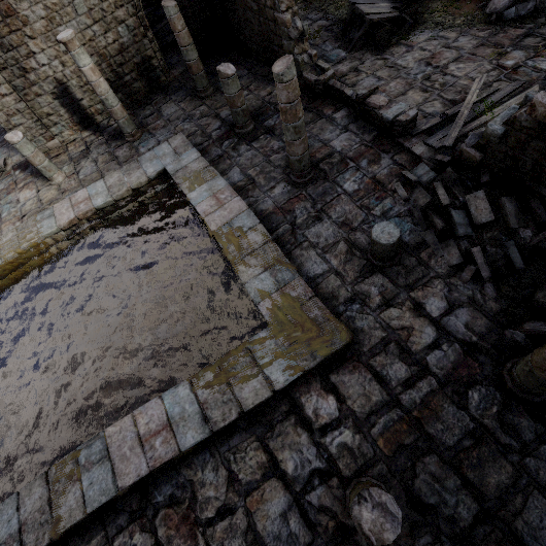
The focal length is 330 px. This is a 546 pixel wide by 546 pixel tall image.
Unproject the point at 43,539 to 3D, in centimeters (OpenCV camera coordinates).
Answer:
(-425, 490, 611)

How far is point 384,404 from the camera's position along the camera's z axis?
21.2ft

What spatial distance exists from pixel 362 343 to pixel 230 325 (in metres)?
3.10

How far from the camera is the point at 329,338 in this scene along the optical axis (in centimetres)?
688

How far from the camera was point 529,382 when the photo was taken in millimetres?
5640

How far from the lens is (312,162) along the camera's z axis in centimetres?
990

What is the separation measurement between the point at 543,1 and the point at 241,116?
10583 millimetres

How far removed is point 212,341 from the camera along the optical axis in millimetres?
8027

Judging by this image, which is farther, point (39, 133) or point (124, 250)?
point (39, 133)

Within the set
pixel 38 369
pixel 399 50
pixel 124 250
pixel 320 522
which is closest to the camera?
pixel 320 522

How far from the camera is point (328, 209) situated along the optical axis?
29.2ft

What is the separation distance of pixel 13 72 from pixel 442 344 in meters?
16.5

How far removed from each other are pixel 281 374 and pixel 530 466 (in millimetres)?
4162

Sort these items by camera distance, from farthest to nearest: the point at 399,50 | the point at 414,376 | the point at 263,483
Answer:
the point at 399,50 → the point at 414,376 → the point at 263,483

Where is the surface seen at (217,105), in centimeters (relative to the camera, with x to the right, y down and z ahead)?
(-221, -667, 1264)

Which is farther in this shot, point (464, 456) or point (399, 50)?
point (399, 50)

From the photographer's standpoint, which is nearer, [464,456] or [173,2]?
[464,456]

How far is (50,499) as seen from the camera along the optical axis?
21.2 feet

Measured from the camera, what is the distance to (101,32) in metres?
12.1

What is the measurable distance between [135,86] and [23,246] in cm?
867

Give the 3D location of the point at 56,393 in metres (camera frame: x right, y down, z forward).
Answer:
(-5.56, 3.05, 8.27)

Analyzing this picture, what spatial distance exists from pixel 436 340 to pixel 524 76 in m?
8.74

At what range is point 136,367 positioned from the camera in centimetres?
808
